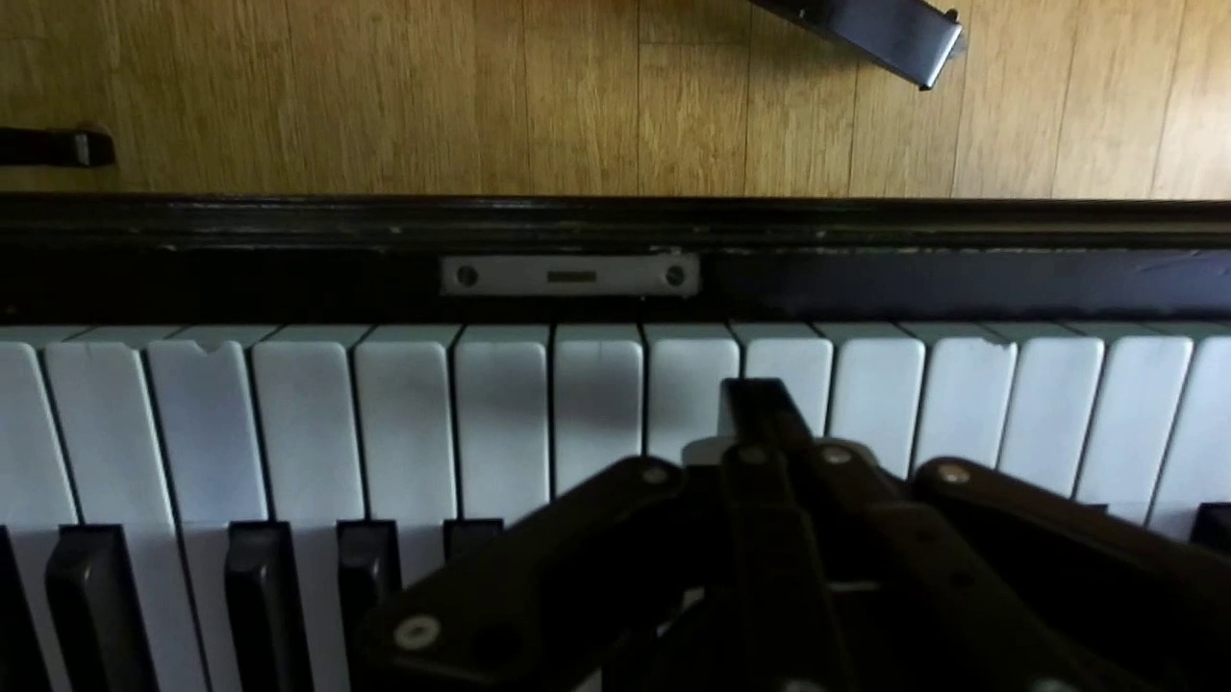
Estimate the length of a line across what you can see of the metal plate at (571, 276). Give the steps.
Actual size ~ 6.8 cm
Edge pixels: (440, 275), (699, 275)
Size in pixels = 699 - 440 = 259 px
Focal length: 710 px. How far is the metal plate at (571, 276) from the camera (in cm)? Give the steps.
Distance from the camera = focal length * actual size / size in pixels = 710 * 6.8 / 259 = 18.6 cm
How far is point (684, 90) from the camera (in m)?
0.855
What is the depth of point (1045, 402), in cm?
18.3
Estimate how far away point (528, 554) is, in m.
0.100
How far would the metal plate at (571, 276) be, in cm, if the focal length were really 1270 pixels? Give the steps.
Distance from the camera = focal length * actual size / size in pixels = 1270 * 6.8 / 259 = 33.3 cm
